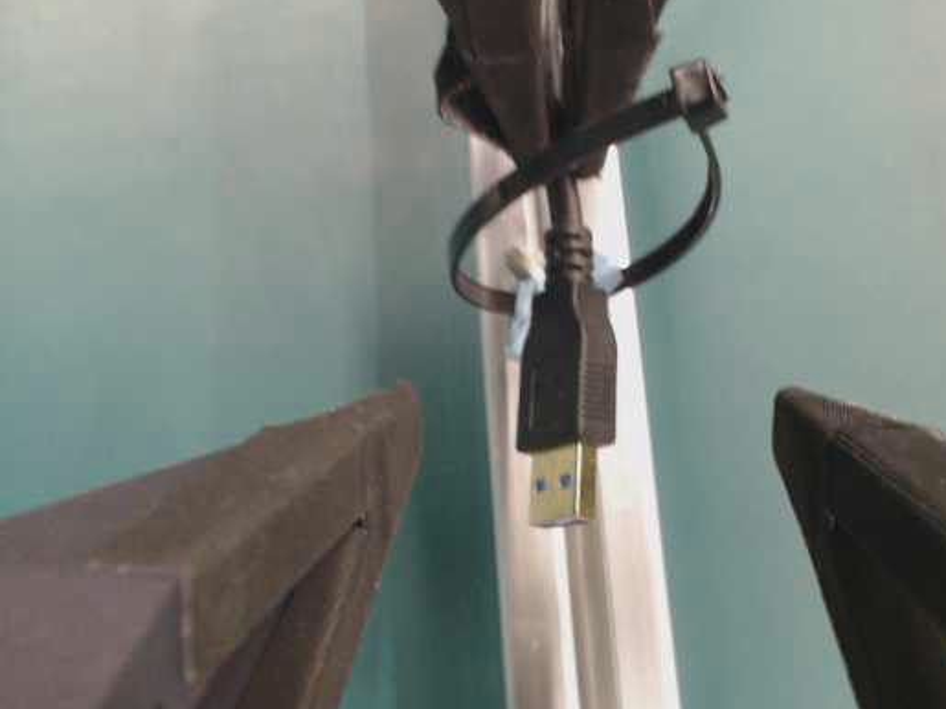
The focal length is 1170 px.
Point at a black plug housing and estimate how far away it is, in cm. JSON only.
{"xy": [570, 353], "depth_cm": 17.6}
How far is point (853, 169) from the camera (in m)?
0.27
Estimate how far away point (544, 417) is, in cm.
17.6
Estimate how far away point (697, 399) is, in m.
0.25
